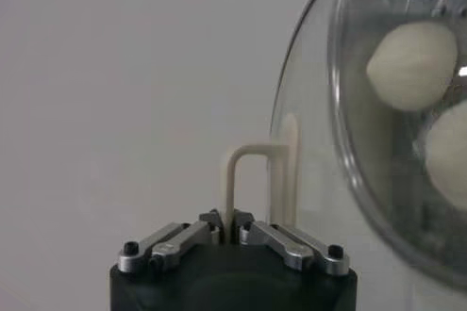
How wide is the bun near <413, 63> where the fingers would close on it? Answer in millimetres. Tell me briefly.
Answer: Measured across, the bun near <413, 63> comes to 61 mm.
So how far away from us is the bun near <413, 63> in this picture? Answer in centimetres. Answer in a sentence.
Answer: The camera is separated from the bun near <413, 63> by 24.5 cm.
